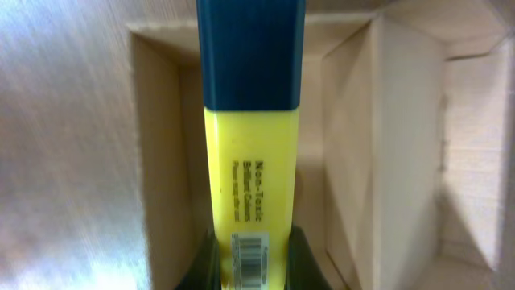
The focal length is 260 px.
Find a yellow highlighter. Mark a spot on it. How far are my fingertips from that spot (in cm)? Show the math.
Where the fingertips would meet: pixel (254, 240), depth ≈ 9.5 cm
Yellow highlighter: pixel (251, 29), depth ≈ 6.1 cm
Forward = object depth - fingertip depth = 6.1 - 9.5 = -3.4 cm
Right of the fingertips ≈ -0.1 cm
Down from the fingertips ≈ -6.2 cm
Straight-line distance = sqrt(forward^2 + right^2 + down^2) = sqrt((-3.4)^2 + (-0.1)^2 + (-6.2)^2) = 7.1 cm
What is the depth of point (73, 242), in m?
0.255
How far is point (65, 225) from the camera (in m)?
0.253
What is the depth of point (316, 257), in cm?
26.0
